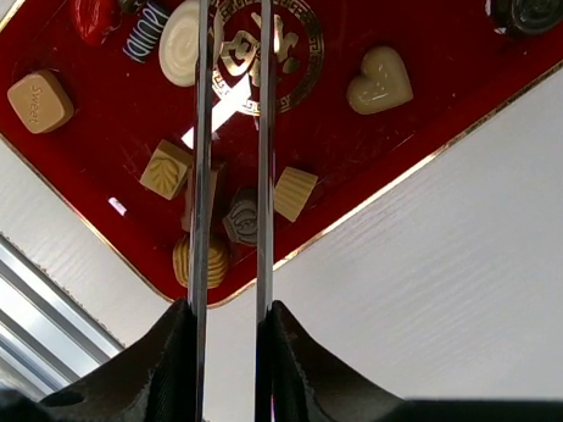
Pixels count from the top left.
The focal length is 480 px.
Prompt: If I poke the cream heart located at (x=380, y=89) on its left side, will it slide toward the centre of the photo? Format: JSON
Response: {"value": "no"}

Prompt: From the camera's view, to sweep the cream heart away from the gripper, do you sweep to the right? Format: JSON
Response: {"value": "yes"}

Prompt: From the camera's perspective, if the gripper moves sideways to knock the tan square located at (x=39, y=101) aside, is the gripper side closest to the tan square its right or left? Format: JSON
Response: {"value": "left"}

